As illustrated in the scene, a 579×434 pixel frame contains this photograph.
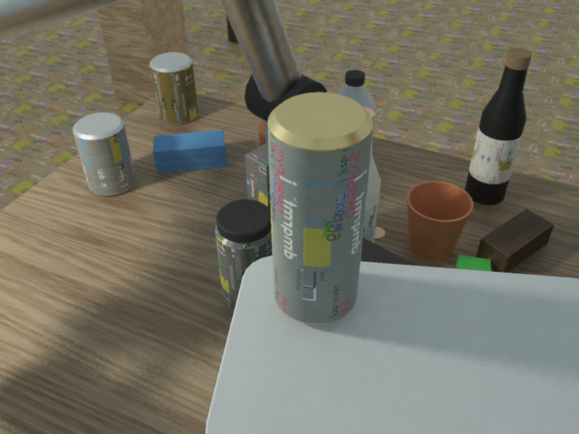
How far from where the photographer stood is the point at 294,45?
11.669 ft

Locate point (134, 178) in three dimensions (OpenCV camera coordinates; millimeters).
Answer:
(-245, -61, 950)

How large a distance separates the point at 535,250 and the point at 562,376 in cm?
52.0

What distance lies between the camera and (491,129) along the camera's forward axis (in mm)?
830

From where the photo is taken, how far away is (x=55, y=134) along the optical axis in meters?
2.822

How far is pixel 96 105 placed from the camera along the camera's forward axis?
3028 mm

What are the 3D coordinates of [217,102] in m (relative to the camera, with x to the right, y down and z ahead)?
(-0.139, -0.221, 1.153)

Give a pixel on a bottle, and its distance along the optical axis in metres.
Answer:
(499,133), 0.826 metres

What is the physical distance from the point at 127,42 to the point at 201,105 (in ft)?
6.190

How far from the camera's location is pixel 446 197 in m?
0.821

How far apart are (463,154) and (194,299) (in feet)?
7.022

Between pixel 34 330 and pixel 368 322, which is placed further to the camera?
pixel 34 330

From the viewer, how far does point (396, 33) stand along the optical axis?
12.077ft

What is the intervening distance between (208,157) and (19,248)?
0.312 meters

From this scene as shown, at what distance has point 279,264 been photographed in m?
0.346

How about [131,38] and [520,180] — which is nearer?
[520,180]

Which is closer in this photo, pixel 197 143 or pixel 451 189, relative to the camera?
pixel 451 189

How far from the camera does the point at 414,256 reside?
0.822 metres
